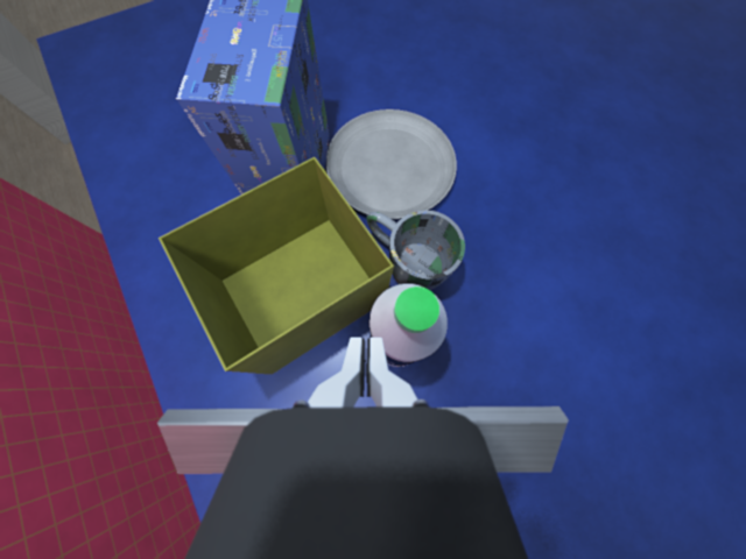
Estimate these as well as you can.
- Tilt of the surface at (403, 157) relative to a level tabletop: 0°
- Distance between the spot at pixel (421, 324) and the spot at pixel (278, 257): 23.6 centimetres
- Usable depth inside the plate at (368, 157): 1.5 centimetres
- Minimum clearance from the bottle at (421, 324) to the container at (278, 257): 1.1 centimetres
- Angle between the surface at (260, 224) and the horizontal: 90°
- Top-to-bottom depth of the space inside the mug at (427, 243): 6.5 centimetres
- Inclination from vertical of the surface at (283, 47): 90°
